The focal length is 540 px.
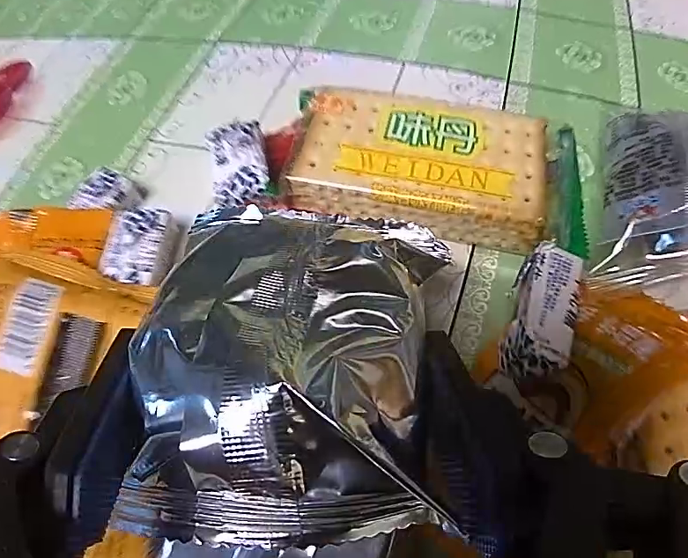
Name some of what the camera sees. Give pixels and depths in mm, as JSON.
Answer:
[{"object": "silver foil bag", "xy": [283, 369], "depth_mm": 92}, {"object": "orange packets", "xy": [18, 342], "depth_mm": 138}]

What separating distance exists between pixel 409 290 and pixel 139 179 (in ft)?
0.463

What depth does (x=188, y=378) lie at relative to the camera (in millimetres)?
92

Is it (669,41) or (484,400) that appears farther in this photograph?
(669,41)

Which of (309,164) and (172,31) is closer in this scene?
(309,164)

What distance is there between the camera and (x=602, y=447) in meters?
0.118

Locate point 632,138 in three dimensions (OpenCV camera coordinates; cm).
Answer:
(9.8, -4.3, 16.0)

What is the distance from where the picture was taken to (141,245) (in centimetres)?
17.5

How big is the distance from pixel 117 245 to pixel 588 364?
0.495 ft

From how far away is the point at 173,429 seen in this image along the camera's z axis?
0.297 feet

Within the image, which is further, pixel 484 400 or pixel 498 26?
pixel 498 26

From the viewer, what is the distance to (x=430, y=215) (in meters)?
0.172

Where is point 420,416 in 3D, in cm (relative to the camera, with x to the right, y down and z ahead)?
(1.4, 2.5, 9.5)

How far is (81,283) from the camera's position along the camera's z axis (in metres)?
0.151

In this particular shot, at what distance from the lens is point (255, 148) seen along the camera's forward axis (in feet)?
0.619

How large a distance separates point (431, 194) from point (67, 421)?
0.125 meters

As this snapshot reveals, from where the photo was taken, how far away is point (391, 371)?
97mm

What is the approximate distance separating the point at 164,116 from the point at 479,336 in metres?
0.163
